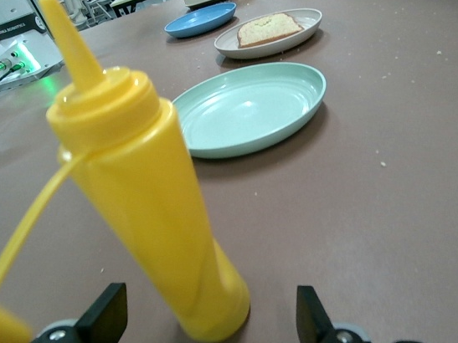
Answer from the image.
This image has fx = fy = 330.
What is the position of the yellow squeeze bottle expressed in the camera frame? Axes: x right, y down, z forward. Answer in inches.
-1.5, -0.7, 3.9
